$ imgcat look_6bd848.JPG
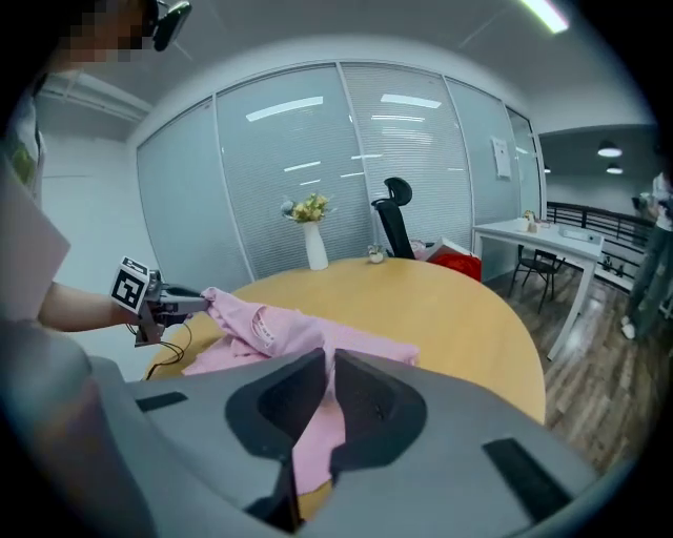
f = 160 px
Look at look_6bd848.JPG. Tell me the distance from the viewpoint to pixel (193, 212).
Approximately 1040 millimeters.

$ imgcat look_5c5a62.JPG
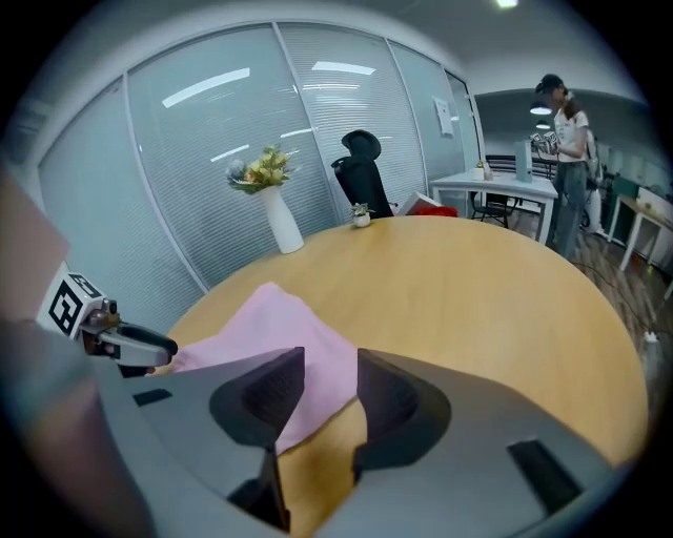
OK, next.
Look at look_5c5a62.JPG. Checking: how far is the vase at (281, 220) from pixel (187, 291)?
Approximately 916 millimeters.

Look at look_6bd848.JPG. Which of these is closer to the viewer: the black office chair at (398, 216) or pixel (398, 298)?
Pixel (398, 298).

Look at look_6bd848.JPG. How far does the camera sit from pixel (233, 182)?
Approximately 1022 millimeters.

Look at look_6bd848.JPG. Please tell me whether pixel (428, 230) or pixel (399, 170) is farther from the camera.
Pixel (428, 230).

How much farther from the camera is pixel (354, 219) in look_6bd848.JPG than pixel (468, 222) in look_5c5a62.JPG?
824 millimeters.

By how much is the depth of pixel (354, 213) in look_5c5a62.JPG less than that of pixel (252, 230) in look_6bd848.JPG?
621 millimeters.

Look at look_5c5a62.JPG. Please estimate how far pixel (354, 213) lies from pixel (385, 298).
Approximately 395 millimeters.

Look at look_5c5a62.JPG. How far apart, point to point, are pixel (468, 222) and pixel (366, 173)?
Approximately 456 millimeters.

